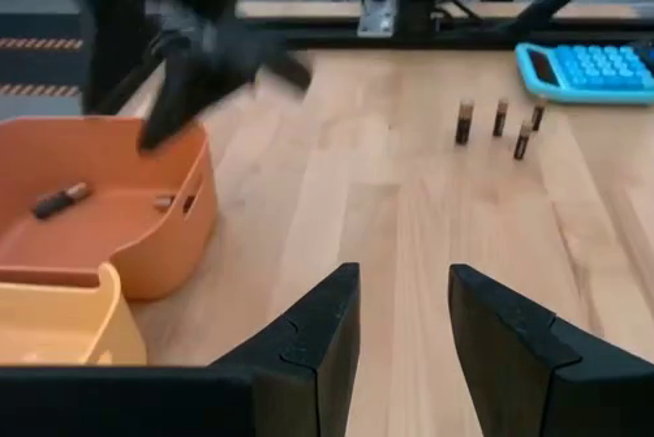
Prompt: Would the orange bin at pixel x=33, y=155 remain out ahead of the end effector after it moves 10cm forward? True or false?
Response: true

Prompt: Right or left: which way to slide the gripper toward the orange bin at pixel x=33, y=155?
Response: left

Prompt: The small battery at pixel x=504, y=103 — how much sideways and how much up or down to line up? In centimetres, please.
Response: right 12.8cm, then up 0.7cm

